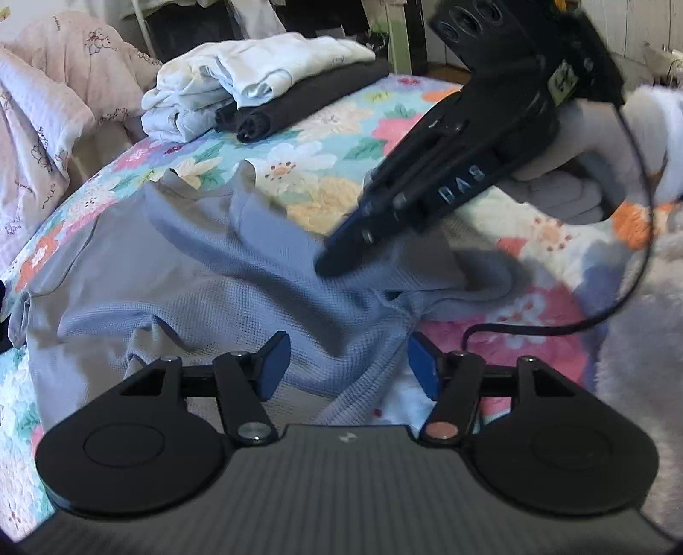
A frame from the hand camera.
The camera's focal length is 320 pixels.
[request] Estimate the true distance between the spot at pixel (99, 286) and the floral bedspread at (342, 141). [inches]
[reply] Approximately 15 inches
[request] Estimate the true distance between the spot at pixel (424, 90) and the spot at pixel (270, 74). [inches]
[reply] Approximately 12 inches
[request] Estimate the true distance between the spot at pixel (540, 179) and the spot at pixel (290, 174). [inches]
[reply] Approximately 13 inches
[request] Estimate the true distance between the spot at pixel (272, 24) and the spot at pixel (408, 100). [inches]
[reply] Approximately 40 inches
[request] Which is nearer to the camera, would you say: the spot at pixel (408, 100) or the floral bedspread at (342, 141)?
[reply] The floral bedspread at (342, 141)
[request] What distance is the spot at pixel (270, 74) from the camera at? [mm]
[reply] Approximately 457 millimeters
